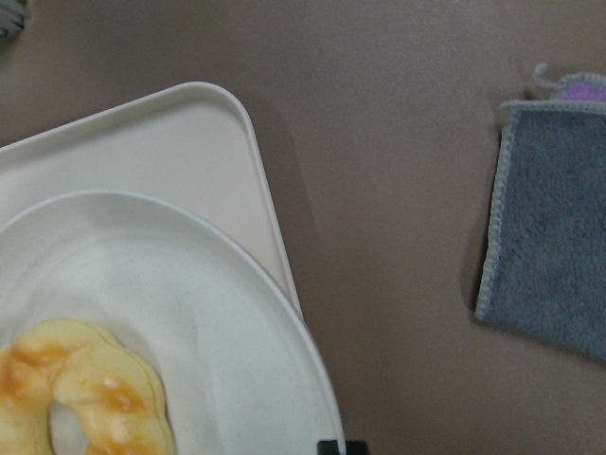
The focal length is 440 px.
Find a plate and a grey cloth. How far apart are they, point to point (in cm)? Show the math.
Plate: at (219, 314), depth: about 20.2 cm
Grey cloth: at (559, 238), depth: about 21.3 cm
Offset across the image: about 16.7 cm
Depth offset = 21.3 - 20.2 = 1.1 cm
Distance = sqrt(offset across the image^2 + depth offset^2) = sqrt(16.7^2 + 1.1^2) = 16.7 cm
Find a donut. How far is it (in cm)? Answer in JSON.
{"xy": [86, 399], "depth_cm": 18.6}
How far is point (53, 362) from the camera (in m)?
0.195
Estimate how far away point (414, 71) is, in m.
0.236
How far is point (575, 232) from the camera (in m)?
0.212
